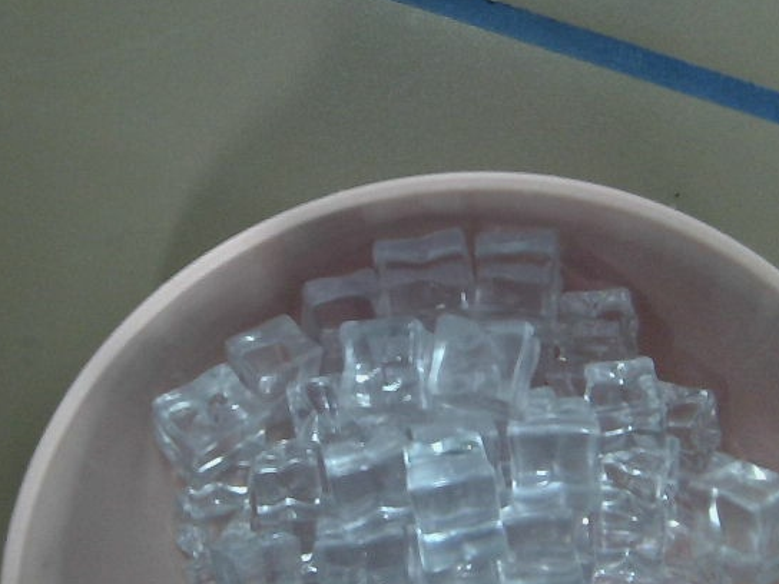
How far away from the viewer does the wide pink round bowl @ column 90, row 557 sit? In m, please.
About 0.166 m.
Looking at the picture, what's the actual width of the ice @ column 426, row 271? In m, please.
About 0.024 m.
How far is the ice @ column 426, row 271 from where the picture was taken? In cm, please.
About 17.2 cm.
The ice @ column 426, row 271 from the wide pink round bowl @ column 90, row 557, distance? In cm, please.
About 11.1 cm.
